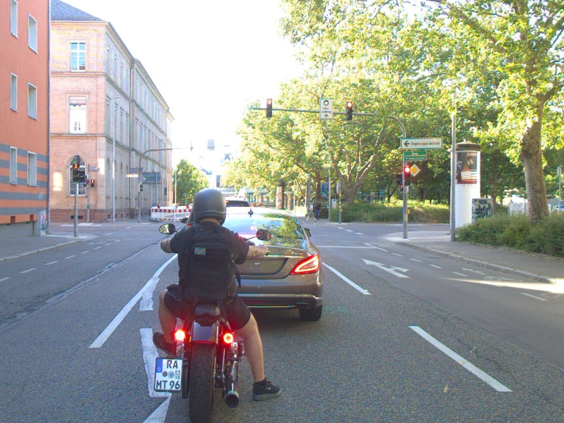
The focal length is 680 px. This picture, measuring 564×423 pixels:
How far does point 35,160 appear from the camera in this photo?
94.7 feet

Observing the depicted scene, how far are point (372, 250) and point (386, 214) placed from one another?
3016 centimetres

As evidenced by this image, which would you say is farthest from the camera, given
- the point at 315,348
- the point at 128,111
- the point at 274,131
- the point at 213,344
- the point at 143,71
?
the point at 274,131

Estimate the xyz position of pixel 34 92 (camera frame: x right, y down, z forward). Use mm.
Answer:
(-10790, -4938, 28789)

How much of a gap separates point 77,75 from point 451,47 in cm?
3210

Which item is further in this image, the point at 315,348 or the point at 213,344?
the point at 315,348

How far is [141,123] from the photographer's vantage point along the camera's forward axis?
6468cm

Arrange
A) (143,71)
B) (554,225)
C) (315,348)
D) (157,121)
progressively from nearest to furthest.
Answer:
(315,348) < (554,225) < (143,71) < (157,121)

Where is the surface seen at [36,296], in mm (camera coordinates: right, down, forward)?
(-4200, 1384, 11353)

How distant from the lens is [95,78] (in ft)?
155

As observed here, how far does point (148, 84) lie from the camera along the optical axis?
69.9 meters

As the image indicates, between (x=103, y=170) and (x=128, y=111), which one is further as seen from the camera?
(x=128, y=111)

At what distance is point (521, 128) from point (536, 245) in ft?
18.5

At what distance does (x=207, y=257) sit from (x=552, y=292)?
9.78 metres

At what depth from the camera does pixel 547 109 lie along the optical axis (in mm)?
23130

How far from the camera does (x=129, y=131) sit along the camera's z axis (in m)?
59.0

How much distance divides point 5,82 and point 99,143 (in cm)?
2283

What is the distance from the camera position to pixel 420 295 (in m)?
11.7

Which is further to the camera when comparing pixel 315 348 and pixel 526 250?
pixel 526 250

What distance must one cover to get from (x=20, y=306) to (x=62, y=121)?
3964 centimetres

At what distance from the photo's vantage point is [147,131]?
70.4m

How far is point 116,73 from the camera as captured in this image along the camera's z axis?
52860 millimetres

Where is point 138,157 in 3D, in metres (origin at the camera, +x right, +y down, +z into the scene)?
(-13.55, -4.88, 63.20)
